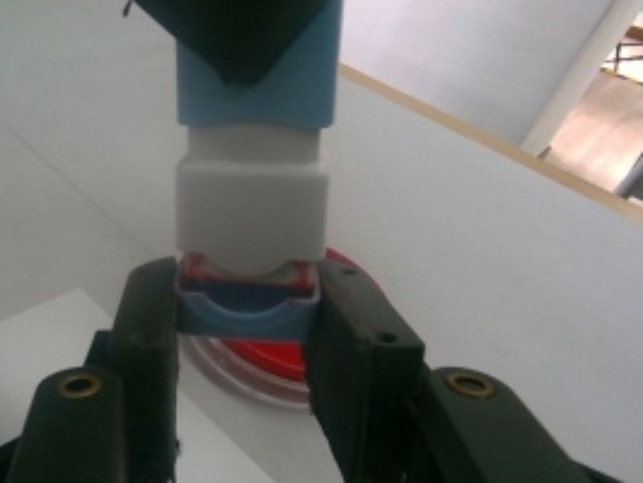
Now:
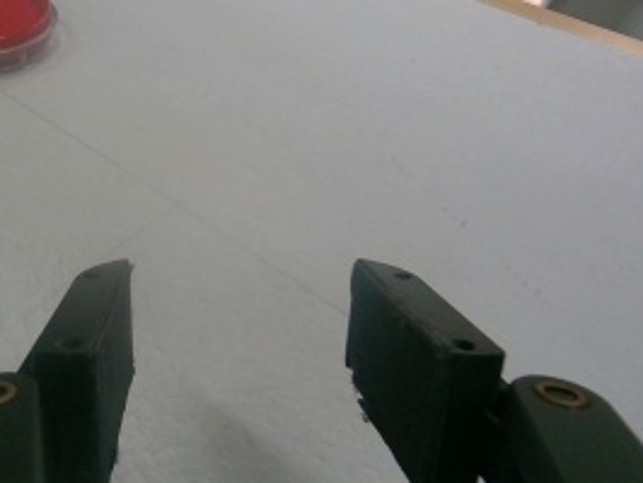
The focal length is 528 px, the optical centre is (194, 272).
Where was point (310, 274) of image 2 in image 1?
out of view
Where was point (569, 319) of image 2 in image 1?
out of view
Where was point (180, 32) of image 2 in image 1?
[504, 329]
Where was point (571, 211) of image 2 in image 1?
out of view
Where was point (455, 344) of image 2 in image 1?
on the gripper
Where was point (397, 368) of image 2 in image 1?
on the gripper
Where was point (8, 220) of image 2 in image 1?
out of view
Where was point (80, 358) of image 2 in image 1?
on the gripper
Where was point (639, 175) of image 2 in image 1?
out of view
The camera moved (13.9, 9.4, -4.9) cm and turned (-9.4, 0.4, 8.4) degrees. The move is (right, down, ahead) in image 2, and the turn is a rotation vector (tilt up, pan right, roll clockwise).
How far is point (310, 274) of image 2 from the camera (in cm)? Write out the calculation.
In image 1: out of view, so can't triangulate
Depth by eye ≈ 17.3 cm
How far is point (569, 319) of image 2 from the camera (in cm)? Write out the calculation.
In image 1: out of view, so can't triangulate
Depth by eye ≈ 17.1 cm
